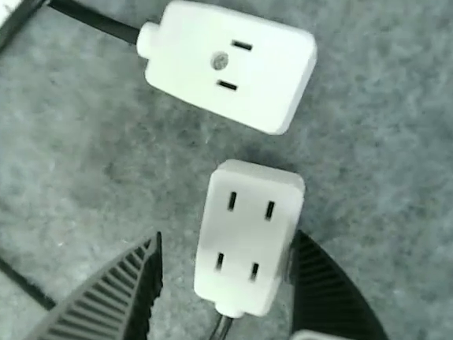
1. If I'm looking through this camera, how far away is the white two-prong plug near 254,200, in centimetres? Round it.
11
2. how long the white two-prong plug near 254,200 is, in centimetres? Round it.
5
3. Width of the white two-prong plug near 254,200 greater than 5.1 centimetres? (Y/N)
N
